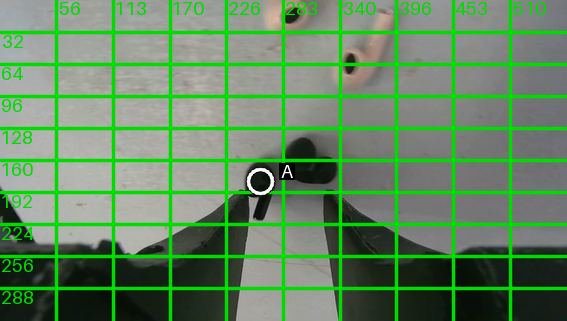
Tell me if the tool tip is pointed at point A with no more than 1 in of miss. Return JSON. {"estimate": true}
